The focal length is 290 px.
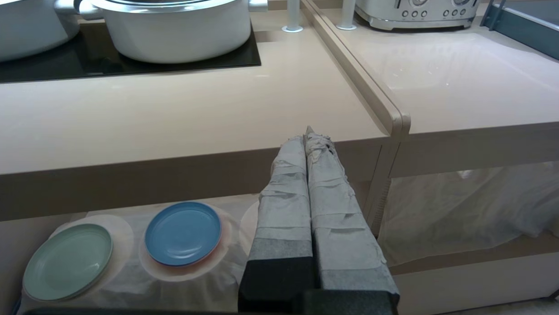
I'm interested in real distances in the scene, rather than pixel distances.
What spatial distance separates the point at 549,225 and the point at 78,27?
4.602 ft

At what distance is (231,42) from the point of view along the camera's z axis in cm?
62.6

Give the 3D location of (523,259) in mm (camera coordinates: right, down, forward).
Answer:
(696, 289, 817)

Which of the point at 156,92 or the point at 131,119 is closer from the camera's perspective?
the point at 131,119

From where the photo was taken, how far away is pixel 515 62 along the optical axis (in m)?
0.623

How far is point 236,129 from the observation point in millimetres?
440

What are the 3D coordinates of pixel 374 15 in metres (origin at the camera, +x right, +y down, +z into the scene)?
(0.247, -0.371, 0.758)

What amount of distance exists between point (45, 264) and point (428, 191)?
95.2 centimetres

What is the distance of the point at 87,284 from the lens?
26.09 inches

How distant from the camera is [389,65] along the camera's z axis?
612 mm

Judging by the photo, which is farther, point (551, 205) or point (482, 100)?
point (551, 205)

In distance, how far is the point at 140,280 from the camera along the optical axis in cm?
69.2

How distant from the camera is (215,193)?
1.485 ft

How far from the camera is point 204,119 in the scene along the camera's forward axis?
45.9cm

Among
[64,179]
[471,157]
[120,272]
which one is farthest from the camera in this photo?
[120,272]

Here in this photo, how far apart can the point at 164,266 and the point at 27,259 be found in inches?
13.43

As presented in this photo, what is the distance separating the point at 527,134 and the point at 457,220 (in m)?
0.396
